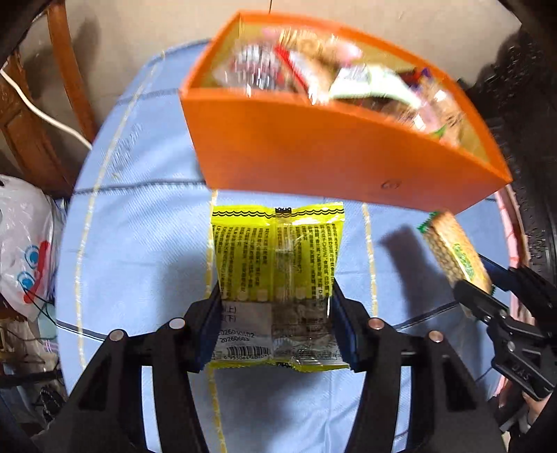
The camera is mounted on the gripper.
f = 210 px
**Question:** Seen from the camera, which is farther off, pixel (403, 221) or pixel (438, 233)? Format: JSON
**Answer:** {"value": "pixel (403, 221)"}

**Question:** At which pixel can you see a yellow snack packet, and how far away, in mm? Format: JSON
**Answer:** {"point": [278, 265], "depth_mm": 109}

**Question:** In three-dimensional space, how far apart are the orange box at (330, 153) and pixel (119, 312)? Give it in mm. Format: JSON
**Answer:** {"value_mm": 229}

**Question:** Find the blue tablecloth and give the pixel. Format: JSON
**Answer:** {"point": [139, 244]}

